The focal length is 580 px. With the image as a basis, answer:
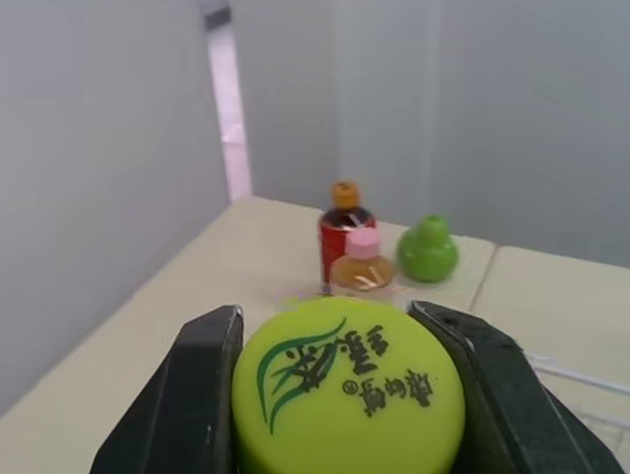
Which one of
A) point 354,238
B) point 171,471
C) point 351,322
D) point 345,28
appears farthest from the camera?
point 345,28

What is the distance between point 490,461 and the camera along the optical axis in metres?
0.065

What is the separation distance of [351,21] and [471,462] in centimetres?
87.7

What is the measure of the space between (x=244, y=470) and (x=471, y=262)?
68.3 cm

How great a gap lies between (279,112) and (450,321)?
921mm

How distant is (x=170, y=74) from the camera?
0.797m

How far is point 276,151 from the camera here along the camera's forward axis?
1.022 metres

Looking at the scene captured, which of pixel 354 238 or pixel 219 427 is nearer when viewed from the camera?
pixel 219 427

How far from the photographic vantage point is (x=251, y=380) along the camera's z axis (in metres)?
0.074

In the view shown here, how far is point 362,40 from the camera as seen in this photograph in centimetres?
91.2

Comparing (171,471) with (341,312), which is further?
(341,312)

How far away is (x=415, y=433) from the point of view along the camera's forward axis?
0.070m

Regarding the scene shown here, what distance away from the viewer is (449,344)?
0.266ft

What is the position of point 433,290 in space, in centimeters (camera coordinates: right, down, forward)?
(13.7, 6.3, 68.6)

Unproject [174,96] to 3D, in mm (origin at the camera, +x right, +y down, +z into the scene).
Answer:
(-198, -197, 814)

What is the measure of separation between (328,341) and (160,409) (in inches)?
0.97

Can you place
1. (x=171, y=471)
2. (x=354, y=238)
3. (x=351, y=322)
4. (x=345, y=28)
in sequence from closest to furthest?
(x=171, y=471) < (x=351, y=322) < (x=354, y=238) < (x=345, y=28)

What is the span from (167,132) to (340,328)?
78.3 centimetres

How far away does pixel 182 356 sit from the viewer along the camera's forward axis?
0.074 meters

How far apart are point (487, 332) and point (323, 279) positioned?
0.563 m

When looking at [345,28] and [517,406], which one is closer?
[517,406]

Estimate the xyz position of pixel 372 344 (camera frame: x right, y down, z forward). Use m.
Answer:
(0.008, 0.015, 0.078)

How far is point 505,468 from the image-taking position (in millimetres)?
62
